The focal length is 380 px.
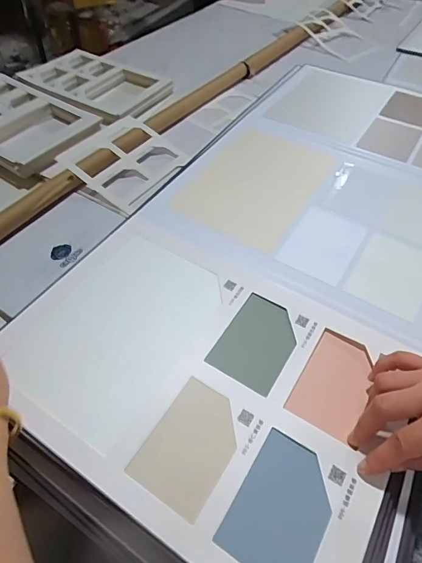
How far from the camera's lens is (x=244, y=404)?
0.351 m

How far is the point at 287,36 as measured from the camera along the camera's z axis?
1449 millimetres

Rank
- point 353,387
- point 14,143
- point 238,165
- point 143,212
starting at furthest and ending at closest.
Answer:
1. point 14,143
2. point 238,165
3. point 143,212
4. point 353,387

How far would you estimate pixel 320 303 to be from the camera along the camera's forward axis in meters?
0.423

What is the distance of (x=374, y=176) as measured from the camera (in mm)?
566

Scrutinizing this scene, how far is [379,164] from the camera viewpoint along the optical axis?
57.3 centimetres

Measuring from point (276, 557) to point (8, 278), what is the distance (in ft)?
2.108

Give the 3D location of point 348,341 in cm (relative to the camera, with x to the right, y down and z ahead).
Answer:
(14.0, 6.1, 39.0)

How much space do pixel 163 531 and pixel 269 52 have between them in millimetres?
1507

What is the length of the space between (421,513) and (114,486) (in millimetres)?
279

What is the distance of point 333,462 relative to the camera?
0.322 metres

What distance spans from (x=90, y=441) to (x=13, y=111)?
1.027 metres

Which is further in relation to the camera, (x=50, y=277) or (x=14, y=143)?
(x=14, y=143)

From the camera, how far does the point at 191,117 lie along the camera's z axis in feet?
3.583

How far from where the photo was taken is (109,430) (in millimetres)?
336

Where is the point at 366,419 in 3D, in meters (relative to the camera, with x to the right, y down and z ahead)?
(0.127, 0.113, 0.312)

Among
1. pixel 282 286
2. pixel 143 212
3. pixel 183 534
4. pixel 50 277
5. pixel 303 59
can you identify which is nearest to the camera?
pixel 183 534

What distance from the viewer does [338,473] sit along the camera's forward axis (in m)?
0.317

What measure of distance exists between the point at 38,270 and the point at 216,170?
40.3 cm

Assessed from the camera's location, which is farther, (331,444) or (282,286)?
(282,286)

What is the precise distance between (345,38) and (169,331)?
66.59 inches

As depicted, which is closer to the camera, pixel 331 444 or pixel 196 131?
pixel 331 444

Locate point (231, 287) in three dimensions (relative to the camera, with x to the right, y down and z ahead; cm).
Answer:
(2.4, 0.7, 43.3)
